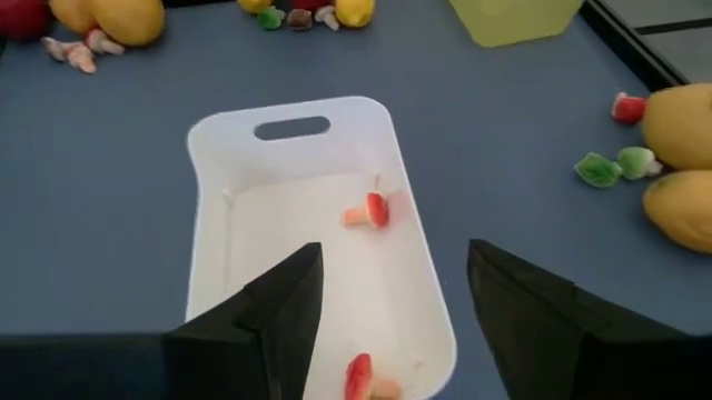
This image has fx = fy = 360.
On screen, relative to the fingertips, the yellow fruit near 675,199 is higher.
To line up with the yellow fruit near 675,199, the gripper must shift right.
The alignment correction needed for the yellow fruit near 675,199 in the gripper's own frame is 8.5 inches right and 1.3 inches down.
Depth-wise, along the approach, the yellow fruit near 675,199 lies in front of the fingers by 5.6 inches.
